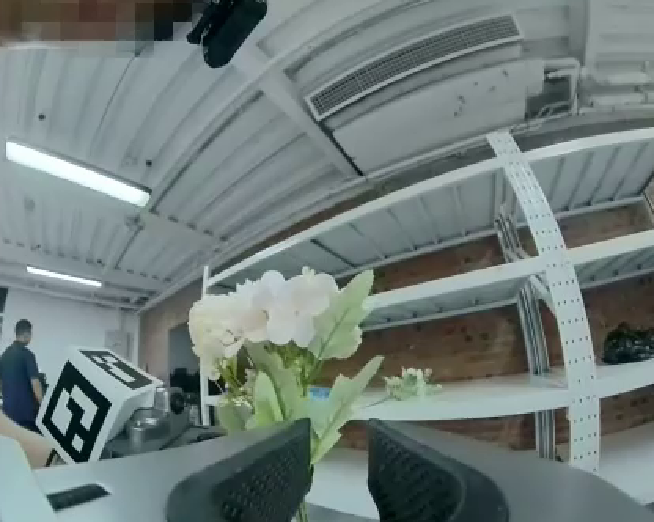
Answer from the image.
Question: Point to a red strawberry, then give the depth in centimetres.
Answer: not visible

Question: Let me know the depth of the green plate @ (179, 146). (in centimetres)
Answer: no green plate visible

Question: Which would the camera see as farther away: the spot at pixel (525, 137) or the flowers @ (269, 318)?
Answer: spot at pixel (525, 137)

